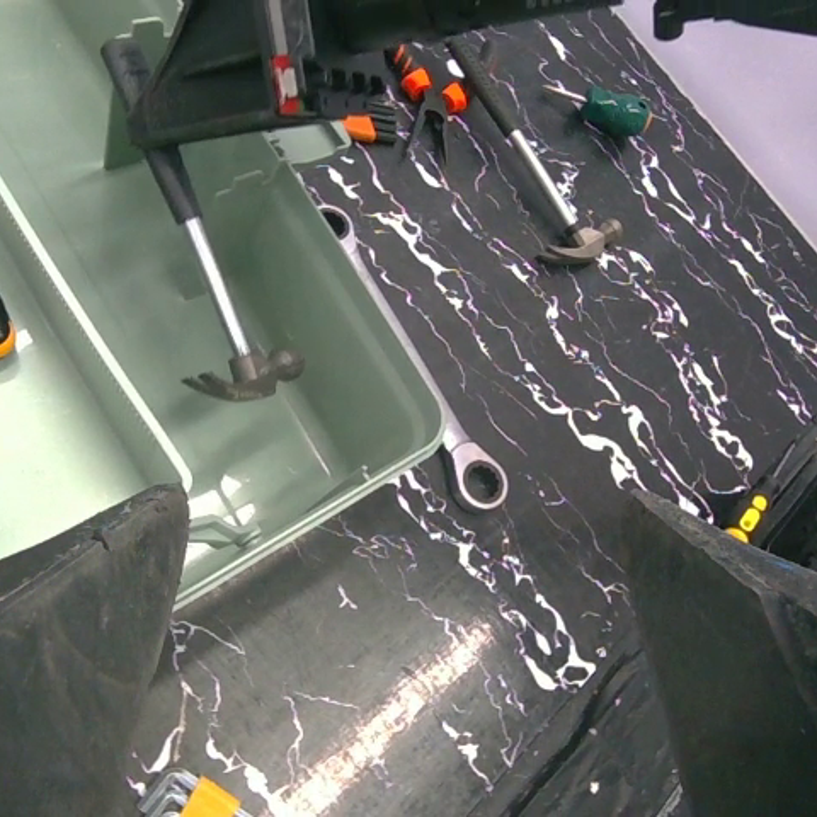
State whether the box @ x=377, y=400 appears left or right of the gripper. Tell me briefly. To center on the box @ x=377, y=400, the arm must translate left.
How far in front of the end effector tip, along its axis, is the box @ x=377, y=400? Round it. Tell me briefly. For the fingertips to be even with the box @ x=377, y=400, the arm must advance 17 cm.
